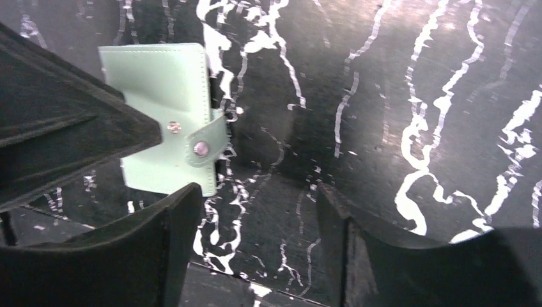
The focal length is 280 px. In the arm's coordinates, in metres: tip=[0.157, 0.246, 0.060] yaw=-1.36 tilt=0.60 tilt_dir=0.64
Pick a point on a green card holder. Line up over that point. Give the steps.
Green card holder: at (156, 73)
Going straight down, the gripper lands at: (278, 159)
Gap right in the image ≈ -0.076 m
Gap up in the image ≈ 0.058 m
Image right, in the arm's axes = (cos(yaw), sin(yaw)) = (cos(-1.36), sin(-1.36)) = (0.209, -0.978)
Image up, in the arm's axes = (-sin(yaw), cos(yaw)) = (0.978, 0.209)
Move = gap right * image right + gap up * image up = -0.076 * (0.209, -0.978) + 0.058 * (0.978, 0.209) = (0.041, 0.086) m
Target = tip + move = (0.157, 0.246) + (0.041, 0.086) = (0.198, 0.332) m
Distance to move = sqrt(0.041^2 + 0.086^2) = 0.095 m
Lined up to begin with (within 0.02 m)? 0.095 >= 0.02, so no
